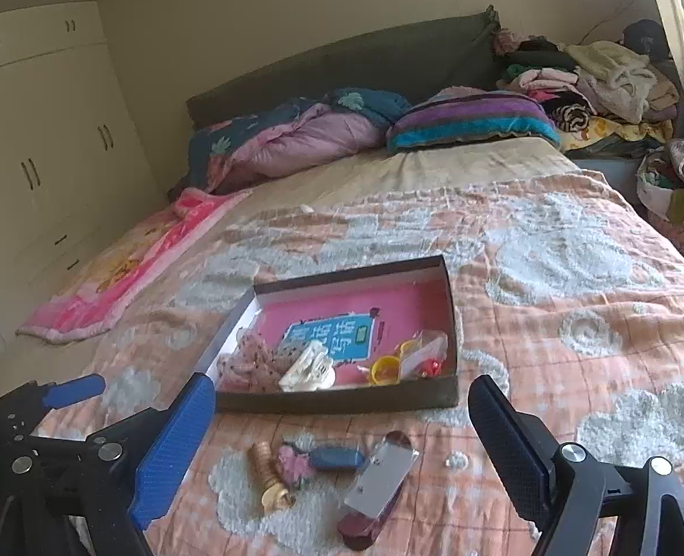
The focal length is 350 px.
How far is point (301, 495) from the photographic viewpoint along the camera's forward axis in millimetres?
267

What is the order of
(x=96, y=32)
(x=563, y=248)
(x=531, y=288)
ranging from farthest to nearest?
(x=96, y=32), (x=563, y=248), (x=531, y=288)

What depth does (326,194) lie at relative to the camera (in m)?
1.030

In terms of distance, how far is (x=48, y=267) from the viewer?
1.776 m

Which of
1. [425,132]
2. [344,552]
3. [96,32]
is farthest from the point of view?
[96,32]

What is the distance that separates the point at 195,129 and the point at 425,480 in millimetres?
2660

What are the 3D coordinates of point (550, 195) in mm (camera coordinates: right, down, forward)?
(426, -170, 614)

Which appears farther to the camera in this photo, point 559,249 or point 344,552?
point 559,249

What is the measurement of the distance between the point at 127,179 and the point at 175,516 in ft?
9.756

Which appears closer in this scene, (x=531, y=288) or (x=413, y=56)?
(x=531, y=288)

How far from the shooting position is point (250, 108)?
83.94 inches

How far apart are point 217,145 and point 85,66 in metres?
2.075

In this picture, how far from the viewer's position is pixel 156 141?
2586 millimetres

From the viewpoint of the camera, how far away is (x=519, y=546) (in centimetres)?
17.1

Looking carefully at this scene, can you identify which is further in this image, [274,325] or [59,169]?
[59,169]

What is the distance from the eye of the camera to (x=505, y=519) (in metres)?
0.194

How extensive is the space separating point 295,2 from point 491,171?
200.7 centimetres

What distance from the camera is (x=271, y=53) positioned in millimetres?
2063

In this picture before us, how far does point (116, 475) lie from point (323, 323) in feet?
1.340

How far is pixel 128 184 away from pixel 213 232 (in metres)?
2.108

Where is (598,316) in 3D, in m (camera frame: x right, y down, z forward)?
(0.286, 0.041, 0.314)

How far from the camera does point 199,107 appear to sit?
7.326ft

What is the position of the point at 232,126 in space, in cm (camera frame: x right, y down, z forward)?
(-50.6, -70.6, 146.7)
